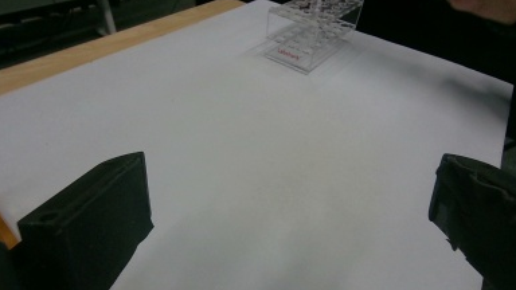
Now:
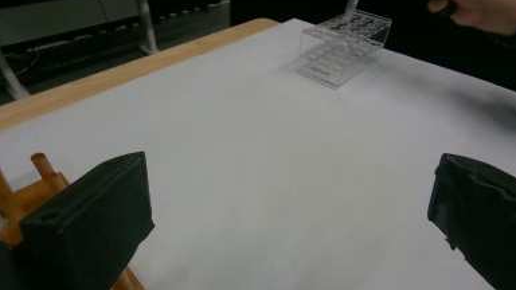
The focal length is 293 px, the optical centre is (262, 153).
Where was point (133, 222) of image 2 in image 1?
on the gripper
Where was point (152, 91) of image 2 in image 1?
[99, 80]
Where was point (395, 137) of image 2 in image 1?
[371, 125]
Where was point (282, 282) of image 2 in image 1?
out of view
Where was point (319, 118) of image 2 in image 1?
[289, 107]
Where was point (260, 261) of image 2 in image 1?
[225, 277]
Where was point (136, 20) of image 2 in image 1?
[92, 2]
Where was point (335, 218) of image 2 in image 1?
[309, 220]
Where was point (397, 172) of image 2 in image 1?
[374, 164]
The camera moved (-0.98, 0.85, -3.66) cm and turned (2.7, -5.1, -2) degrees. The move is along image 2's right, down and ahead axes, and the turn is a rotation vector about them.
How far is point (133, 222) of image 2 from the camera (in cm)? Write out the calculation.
Same point in image 1: it moves with the camera, so can't triangulate
Depth by eye ≈ 7.9 cm
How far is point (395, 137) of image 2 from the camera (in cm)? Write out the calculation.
Same point in image 1: (371, 125)
Lens distortion: small
Corrected for the turn = (371, 125) rotated by (-2.7, 5.1, 2) degrees = (402, 142)
Disparity in x = 402 - 395 = 7 px, too small to triangulate
Depth by eye ≈ 37.9 cm
